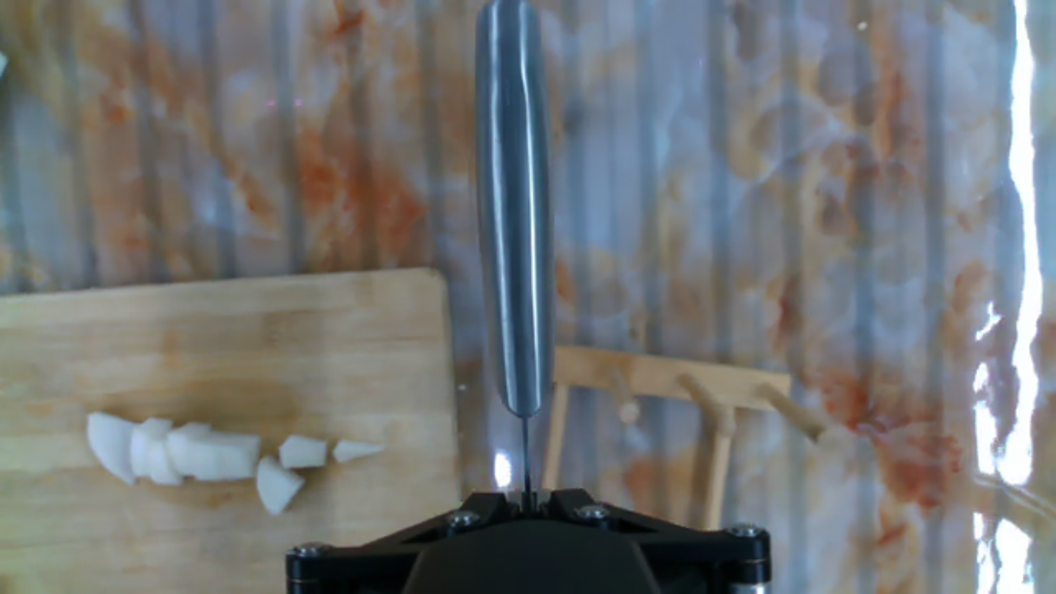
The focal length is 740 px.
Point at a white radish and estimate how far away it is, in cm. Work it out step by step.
Location: (281, 480)
Edges: (256, 476), (291, 498)
Size in the image = √((291 − 256)² + (498 − 476)²) = 41 px
Actual size ≈ 2.2 cm
Depth = focal length × actual size ÷ size in the image = 740 × 2.2 ÷ 41 = 39.7 cm
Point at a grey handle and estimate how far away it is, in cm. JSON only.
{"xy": [512, 81], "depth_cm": 16.1}
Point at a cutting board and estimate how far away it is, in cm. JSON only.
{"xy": [309, 355], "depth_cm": 41.8}
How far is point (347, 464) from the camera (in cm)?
42.3
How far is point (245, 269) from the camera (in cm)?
43.1
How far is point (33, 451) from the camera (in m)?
0.423
